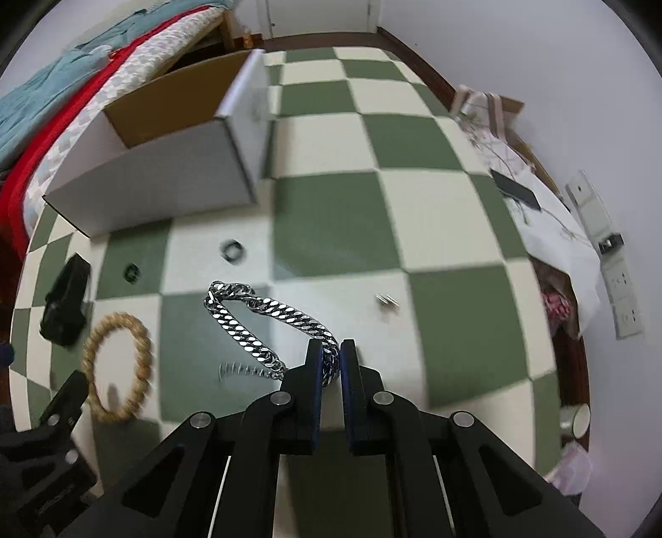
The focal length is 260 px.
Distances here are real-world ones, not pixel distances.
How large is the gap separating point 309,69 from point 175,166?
233 millimetres

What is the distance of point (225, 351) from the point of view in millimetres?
121

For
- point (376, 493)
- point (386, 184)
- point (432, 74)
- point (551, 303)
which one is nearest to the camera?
point (376, 493)

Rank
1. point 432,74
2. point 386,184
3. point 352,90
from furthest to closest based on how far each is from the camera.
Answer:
point 432,74 > point 352,90 > point 386,184

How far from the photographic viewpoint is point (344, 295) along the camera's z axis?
0.13 meters

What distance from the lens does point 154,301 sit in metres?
0.13

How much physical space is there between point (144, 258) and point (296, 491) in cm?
16.7

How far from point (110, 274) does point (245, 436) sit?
169 millimetres

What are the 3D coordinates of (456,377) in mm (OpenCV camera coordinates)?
(65, 55, 114)

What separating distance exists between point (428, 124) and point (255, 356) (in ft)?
0.74

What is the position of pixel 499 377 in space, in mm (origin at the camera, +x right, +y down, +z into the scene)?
(93, 59, 113)

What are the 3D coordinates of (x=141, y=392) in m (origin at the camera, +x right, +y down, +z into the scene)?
(-0.109, 0.069, 0.107)

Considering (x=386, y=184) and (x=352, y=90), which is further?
(x=352, y=90)

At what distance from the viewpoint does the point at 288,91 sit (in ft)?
0.72

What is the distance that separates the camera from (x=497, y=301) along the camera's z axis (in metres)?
0.13

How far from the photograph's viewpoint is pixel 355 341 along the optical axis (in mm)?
123

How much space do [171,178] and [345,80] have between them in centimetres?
21.4

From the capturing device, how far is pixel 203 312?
0.13 m

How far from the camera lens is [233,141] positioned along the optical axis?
11.0 cm

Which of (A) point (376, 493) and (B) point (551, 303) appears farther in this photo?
(B) point (551, 303)

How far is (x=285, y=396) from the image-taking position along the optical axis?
0.07 m

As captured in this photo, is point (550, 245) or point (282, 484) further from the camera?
point (550, 245)

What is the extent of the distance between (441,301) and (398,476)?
103mm
